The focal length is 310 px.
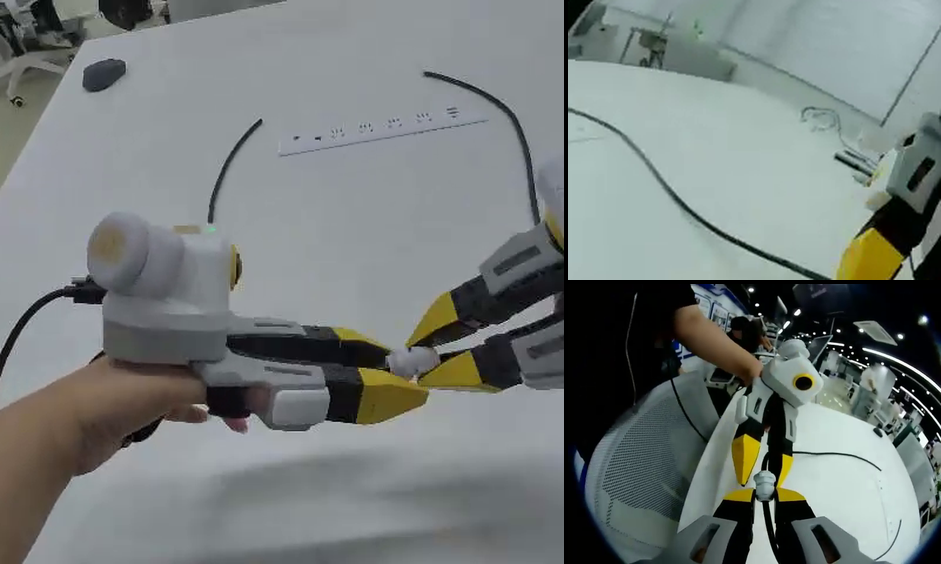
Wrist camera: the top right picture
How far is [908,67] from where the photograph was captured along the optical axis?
2.11m

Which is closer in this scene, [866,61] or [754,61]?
[866,61]

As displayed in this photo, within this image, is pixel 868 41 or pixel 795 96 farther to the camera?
pixel 795 96

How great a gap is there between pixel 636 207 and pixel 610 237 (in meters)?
0.07

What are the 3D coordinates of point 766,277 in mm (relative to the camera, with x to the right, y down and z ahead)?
(8, 147, 311)

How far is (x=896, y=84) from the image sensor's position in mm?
2156

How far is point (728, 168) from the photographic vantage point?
1.877 feet

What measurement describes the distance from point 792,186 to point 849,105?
1859mm

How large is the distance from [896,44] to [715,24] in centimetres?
167.8

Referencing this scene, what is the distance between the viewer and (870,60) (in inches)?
88.49

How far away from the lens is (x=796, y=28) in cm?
252.0

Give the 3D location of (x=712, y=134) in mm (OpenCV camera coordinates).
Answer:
(-102, -17, 744)

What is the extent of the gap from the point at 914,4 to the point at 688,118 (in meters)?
2.13

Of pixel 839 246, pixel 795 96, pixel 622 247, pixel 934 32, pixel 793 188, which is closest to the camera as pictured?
pixel 622 247

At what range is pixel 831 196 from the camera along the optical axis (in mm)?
669

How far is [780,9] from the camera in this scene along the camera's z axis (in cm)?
258.7

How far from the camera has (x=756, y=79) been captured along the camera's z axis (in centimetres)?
268.9

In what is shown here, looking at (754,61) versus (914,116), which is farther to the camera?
(754,61)

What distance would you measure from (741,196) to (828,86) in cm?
207.3

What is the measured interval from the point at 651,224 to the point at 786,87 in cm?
232.6

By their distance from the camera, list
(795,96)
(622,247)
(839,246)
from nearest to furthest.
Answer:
(622,247) < (839,246) < (795,96)

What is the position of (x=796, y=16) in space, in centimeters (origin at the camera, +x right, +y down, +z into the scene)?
(27.9, -107.7, 252.0)

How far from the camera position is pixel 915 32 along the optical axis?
2.08 meters
